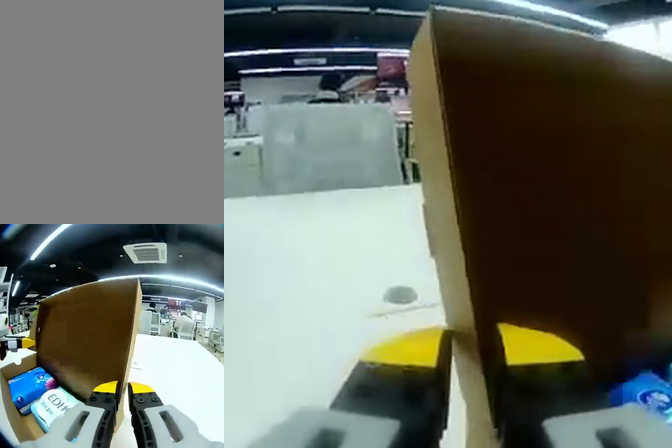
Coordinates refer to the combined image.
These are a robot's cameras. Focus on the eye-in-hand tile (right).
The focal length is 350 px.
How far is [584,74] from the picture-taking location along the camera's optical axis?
161 millimetres

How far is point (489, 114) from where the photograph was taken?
0.144 meters

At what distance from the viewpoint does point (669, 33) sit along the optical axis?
3285mm

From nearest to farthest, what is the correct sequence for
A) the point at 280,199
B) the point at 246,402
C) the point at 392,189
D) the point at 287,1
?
the point at 246,402, the point at 280,199, the point at 392,189, the point at 287,1

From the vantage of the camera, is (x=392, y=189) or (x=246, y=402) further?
(x=392, y=189)

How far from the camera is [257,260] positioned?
447 millimetres

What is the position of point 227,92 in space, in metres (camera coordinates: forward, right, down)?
(4.185, -3.403, -1.862)

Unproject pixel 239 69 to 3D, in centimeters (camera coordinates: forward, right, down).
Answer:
(417.2, -325.0, -222.6)

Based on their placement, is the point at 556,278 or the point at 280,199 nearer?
the point at 556,278

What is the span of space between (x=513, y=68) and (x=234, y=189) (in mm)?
2869

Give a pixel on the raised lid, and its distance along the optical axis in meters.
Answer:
[571, 189], 0.160 meters

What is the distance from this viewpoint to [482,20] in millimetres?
134

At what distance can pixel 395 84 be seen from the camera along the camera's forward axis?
3.096 meters

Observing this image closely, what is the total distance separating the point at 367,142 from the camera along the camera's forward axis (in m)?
1.080

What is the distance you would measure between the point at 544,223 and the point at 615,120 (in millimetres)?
79

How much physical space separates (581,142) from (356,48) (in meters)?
5.120

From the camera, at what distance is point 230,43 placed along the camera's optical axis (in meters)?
3.871

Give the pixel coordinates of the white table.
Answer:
(242,322)

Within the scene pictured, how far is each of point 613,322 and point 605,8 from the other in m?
4.958
